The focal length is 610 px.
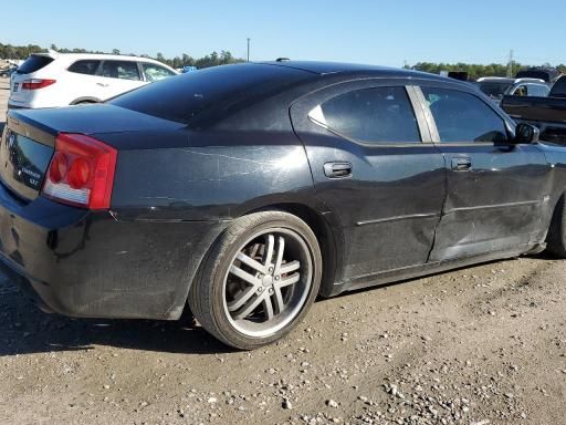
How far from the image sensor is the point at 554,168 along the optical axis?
4.86 m

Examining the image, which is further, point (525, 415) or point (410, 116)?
point (410, 116)

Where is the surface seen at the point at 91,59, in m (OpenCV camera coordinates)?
(-3.78, -3.02, 12.05)

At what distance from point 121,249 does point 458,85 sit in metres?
2.78

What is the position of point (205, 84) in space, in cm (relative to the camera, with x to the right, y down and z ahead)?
(-49, -80, 381)

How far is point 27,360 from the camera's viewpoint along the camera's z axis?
3171 mm

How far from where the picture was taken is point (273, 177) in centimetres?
322

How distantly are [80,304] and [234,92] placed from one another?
1.47 meters

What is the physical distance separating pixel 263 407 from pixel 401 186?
5.39ft

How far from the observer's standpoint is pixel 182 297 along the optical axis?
10.2 ft

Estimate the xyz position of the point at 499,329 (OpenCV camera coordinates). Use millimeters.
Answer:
(1368, 738, 3817)

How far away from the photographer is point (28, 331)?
3.47 metres

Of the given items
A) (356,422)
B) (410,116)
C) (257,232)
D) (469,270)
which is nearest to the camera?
(356,422)

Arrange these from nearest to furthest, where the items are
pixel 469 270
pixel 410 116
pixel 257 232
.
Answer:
pixel 257 232
pixel 410 116
pixel 469 270

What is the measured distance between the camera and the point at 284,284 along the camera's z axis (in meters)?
3.43

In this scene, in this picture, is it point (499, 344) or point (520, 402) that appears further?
point (499, 344)

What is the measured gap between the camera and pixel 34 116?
333 centimetres

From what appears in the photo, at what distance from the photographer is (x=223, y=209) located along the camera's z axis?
308cm

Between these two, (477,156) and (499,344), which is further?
(477,156)

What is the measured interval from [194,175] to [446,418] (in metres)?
1.66

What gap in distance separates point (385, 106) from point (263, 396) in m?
2.00

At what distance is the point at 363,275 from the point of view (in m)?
3.76

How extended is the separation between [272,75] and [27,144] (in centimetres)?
147
